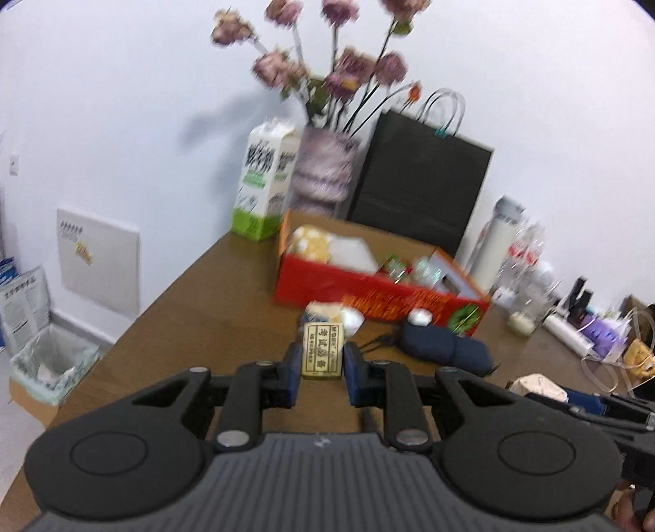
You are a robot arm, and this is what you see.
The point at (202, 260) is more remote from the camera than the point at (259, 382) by 0.361 metres.
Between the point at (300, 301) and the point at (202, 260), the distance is 0.178 metres.
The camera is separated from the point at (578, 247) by 0.735 metres.
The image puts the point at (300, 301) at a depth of 0.397 metres.
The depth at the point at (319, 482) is 0.046 metres.
